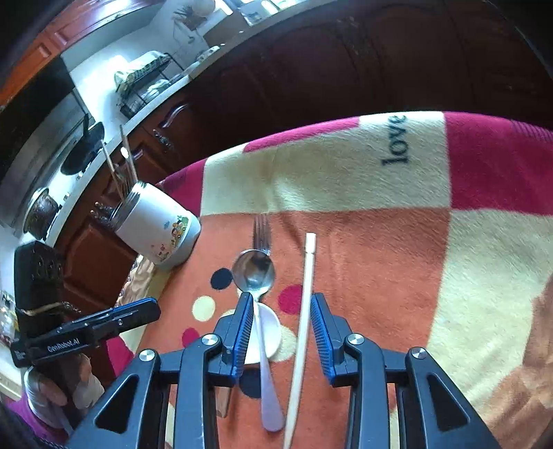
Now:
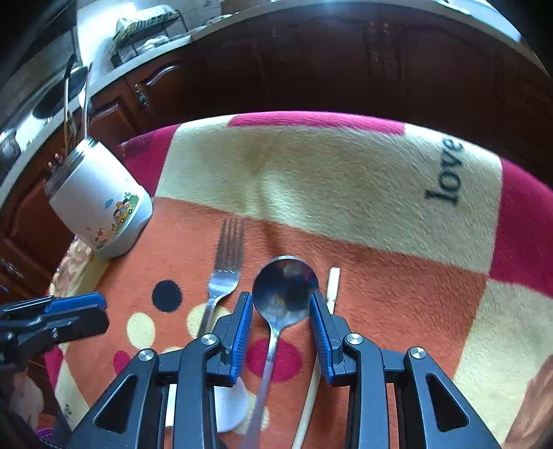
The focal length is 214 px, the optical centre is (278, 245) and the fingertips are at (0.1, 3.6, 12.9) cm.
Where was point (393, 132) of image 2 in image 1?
[351, 126]
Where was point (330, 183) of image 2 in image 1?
[316, 175]
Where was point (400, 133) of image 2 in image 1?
[356, 126]
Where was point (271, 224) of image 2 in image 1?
[285, 213]
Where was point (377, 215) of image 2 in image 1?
[351, 187]
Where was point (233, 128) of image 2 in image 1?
[247, 154]
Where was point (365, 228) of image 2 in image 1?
[346, 199]
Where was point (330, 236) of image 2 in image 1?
[324, 210]
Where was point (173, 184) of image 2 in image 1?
[213, 203]
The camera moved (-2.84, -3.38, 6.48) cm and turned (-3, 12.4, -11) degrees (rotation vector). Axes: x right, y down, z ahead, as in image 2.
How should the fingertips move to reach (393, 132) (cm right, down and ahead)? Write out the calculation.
Same point in image 1: (351, 126)
Lens distortion: too large to triangulate
Estimated depth ≈ 12.2 cm
Right of the camera ≈ 8.3 cm
Down from the camera ≈ -8.2 cm
Offset = (right, down, depth) - fingertips = (8.3, -8.2, 12.2) - (0.1, 3.6, 12.9) = (8.2, -11.8, -0.7) cm
Would closing now pinch that exact spot? no
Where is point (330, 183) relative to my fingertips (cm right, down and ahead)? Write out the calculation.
Same point in image 1: (316, 175)
Lens distortion: small
With the camera's turn undone = (316, 175) rotated by (3, -12.4, 11) degrees = (283, 168)
Shift in x = 283 - 330 = -47 px
Pixels from centre = 283 - 278 = 5 px
Depth = (focal length × move right - pixels from centre × move ahead) / shift = (214 × (-2.84) - 5 × 6.48) / (-47) = (-607.76 - 32.4) / (-47) = -640.16 / (-47) = 13.6 cm
Right of the camera ≈ 3.5 cm
Down from the camera ≈ -4.1 cm
Offset = (right, down, depth) - fingertips = (3.5, -4.1, 13.6) - (0.1, 3.6, 12.9) = (3.4, -7.7, 0.7) cm
Would closing now pinch that exact spot? no
